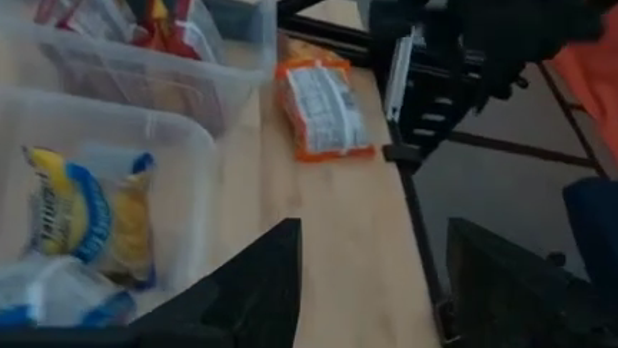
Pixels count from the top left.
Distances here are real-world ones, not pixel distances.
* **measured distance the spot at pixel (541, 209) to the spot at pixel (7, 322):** 219.8 cm
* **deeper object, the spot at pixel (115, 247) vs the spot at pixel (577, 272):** the spot at pixel (577, 272)
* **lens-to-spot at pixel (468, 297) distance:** 8.9 cm
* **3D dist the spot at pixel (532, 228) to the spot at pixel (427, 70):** 150.1 cm
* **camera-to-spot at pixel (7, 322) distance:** 29.2 cm
